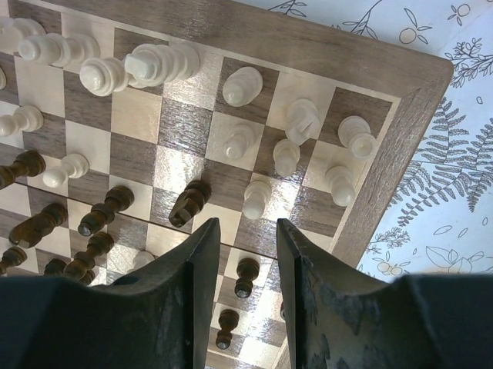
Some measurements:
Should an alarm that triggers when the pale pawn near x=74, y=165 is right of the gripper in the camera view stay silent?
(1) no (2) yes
2

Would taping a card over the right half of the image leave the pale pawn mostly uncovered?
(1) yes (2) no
1

